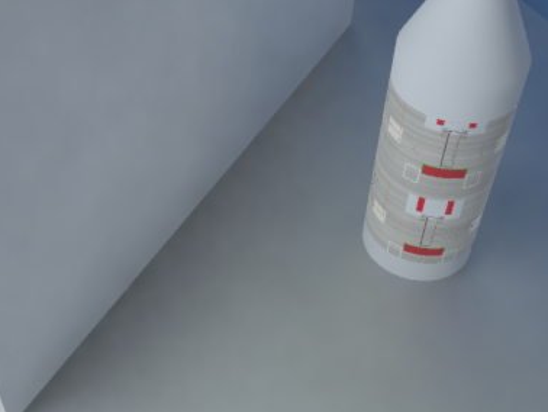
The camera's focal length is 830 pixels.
> Guess how far the bottle seen at x=450, y=108 is from the lens. Report lengths in cm. Answer in JSON.
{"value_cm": 38.3}
> Work out whether the point at x=12, y=405 or the point at x=213, y=205 is the more distant one. Answer in JSON.
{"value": "point at x=213, y=205"}
> In the actual world, the point at x=442, y=23 is how far from the bottle seen at x=450, y=108, in cm? Answer in JSON.
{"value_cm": 3.8}
> Could you check if the point at x=363, y=222 is closer to the camera than 70 cm? Answer in JSON.
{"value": true}
> Distance from the point at x=12, y=405 to the point at x=244, y=116, in cm? Answer in JSON.
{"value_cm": 22.5}
> Find the distance between the point at x=442, y=23 and the camera. Report lengths in cm. Answer in JSON.
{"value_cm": 37.0}
> What is the depth value of the point at x=244, y=116, in cm? Answer in JSON.
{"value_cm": 52.0}
